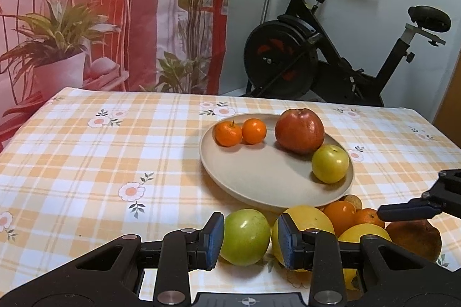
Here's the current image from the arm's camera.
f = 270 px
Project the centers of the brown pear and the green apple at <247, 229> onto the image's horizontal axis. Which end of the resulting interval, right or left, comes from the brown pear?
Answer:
right
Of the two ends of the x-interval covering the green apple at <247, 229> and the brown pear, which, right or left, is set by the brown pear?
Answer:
right
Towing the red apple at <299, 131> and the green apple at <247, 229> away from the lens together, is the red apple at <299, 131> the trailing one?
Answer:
no
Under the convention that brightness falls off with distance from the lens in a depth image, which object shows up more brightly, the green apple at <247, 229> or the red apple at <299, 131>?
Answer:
the green apple
